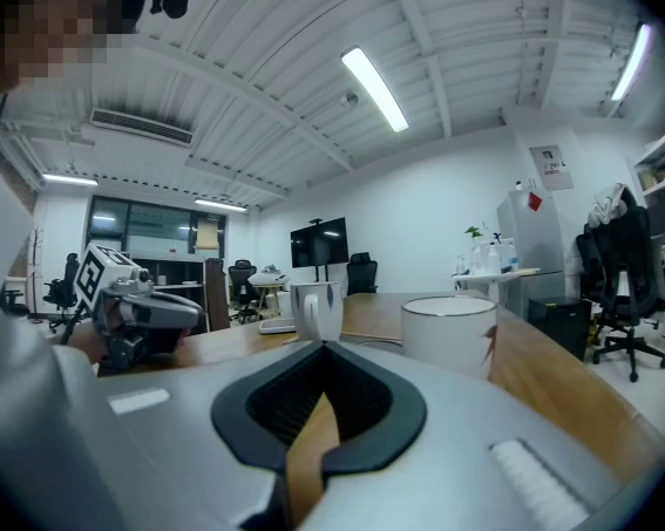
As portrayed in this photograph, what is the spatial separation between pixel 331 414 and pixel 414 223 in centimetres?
286.1

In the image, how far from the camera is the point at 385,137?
2472mm

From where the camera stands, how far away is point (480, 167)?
1.931 m

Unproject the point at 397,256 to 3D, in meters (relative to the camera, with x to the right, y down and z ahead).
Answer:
(1.029, -0.144, 2.732)

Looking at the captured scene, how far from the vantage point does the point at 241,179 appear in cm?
327.4

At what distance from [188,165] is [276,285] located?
9.305 feet

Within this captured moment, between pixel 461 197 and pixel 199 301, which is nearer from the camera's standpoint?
pixel 199 301

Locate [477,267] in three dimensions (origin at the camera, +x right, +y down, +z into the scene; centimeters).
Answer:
(116.2, 3.1, 119.5)

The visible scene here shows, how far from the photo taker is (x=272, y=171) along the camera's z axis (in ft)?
11.045

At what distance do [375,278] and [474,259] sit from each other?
176.4cm

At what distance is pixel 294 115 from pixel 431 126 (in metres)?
2.095

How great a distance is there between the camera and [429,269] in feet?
8.030

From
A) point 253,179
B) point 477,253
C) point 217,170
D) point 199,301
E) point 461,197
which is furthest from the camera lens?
point 253,179

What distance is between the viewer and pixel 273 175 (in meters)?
3.507

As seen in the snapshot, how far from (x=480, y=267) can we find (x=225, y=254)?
517.5cm

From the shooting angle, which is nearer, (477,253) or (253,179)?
(477,253)

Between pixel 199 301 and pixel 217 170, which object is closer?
pixel 199 301

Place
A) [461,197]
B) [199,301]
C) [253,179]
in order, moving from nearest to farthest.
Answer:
[199,301], [461,197], [253,179]

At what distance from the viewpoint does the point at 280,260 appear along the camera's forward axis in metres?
4.268

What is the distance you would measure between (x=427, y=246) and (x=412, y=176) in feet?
3.886

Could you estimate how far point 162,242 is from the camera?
3.287 m

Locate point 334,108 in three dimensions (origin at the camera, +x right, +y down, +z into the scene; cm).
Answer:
(5.0, -214.5, 191.0)

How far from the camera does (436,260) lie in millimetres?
2388
